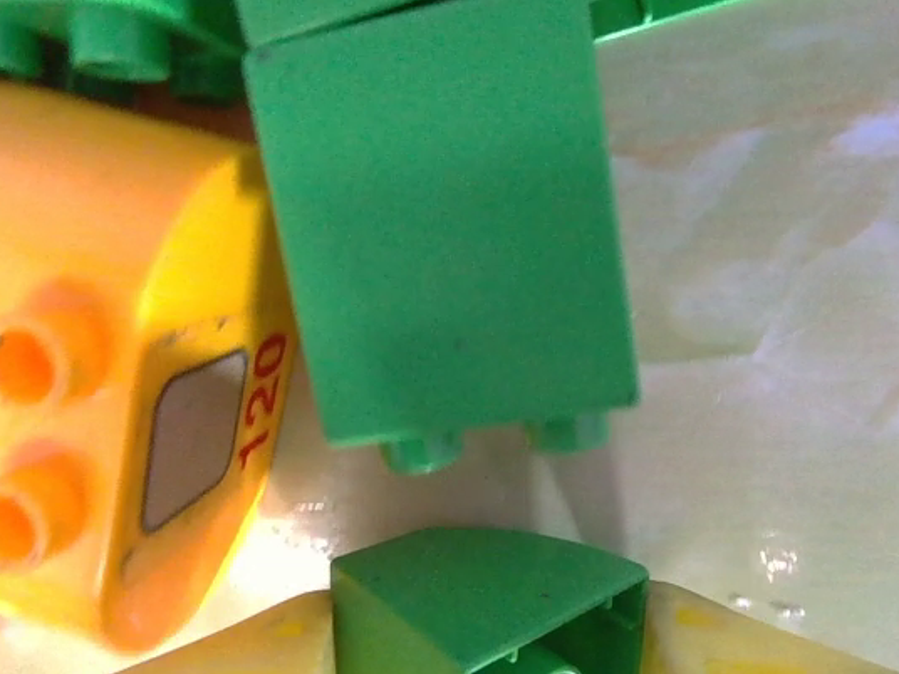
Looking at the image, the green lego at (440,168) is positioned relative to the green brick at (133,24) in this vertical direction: down.
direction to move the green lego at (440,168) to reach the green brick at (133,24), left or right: left
